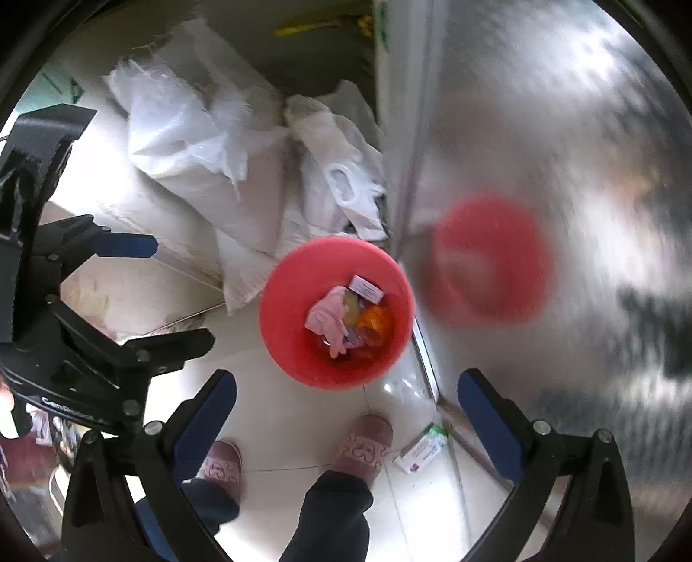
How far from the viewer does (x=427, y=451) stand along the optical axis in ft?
1.625

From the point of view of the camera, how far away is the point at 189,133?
220 mm

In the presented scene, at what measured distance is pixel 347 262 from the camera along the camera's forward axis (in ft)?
1.403

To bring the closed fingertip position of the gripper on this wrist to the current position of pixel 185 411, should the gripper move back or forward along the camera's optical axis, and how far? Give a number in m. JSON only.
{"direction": "back", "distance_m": 0.061}

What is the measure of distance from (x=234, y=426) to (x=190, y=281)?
371 millimetres

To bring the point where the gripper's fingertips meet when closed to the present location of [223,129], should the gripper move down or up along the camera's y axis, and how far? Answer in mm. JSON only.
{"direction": "up", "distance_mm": 218}

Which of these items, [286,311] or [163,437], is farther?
[286,311]

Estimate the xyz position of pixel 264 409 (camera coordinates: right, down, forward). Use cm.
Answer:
(-19.3, 27.6, 55.3)

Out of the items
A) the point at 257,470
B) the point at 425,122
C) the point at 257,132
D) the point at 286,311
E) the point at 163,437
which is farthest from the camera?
the point at 257,470

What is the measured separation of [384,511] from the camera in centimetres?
46.8

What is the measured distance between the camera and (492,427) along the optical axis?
70 mm

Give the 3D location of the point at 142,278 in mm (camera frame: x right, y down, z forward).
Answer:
(-358, -25, 359)

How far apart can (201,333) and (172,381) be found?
2.184 ft

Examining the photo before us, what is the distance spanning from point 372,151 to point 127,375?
368mm

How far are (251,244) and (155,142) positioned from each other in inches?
10.74

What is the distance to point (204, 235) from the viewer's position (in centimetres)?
41.0

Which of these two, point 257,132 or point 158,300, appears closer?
point 257,132

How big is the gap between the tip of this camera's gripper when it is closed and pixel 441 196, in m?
0.189

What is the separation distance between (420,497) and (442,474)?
0.269 feet

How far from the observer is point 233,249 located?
1.541 ft

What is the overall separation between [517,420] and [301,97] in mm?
385

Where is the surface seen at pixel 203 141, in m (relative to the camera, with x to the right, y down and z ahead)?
(-0.167, -0.176, 0.235)

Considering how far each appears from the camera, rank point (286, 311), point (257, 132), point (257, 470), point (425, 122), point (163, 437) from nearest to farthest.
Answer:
point (163, 437)
point (425, 122)
point (257, 132)
point (286, 311)
point (257, 470)

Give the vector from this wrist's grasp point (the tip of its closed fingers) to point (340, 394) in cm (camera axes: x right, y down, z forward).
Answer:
(-1.5, 18.8, 41.8)

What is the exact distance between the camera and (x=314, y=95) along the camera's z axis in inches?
11.21

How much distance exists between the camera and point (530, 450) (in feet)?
0.170

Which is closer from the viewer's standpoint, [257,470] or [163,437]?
[163,437]
